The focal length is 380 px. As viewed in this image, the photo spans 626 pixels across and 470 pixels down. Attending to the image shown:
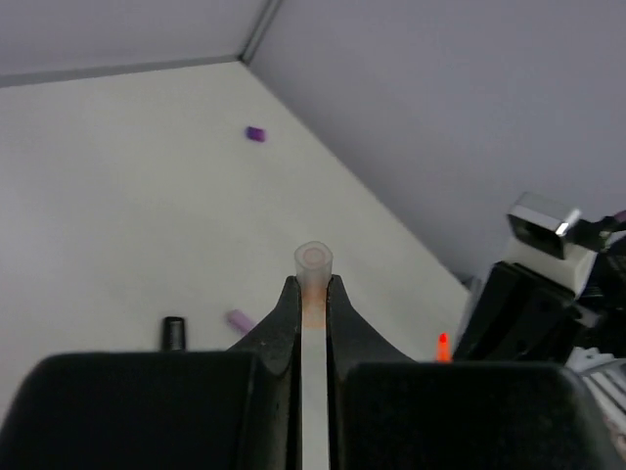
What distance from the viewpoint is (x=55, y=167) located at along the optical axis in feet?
1.451

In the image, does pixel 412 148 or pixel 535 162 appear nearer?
pixel 535 162

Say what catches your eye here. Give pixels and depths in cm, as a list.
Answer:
- lilac pen (239, 319): 44.6 cm

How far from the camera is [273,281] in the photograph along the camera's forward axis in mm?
527

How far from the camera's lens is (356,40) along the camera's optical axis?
759mm

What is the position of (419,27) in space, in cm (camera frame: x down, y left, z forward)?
(-38.4, -18.5, 70.0)

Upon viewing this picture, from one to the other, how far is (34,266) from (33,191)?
95 mm

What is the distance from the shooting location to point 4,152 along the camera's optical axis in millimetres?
419

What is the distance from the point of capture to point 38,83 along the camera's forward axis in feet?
1.643

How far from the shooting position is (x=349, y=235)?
687mm

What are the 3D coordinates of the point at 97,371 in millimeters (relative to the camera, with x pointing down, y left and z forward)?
(12, 20, 34)

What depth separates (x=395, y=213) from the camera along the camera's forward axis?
88.5cm

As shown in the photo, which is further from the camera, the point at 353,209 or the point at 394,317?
the point at 353,209

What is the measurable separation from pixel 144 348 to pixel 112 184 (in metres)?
0.213

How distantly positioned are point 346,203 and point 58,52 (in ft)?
1.654

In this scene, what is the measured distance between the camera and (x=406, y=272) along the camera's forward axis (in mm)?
723

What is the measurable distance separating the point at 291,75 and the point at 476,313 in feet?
2.368

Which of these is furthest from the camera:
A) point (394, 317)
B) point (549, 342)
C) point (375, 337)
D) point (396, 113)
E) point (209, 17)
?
point (396, 113)
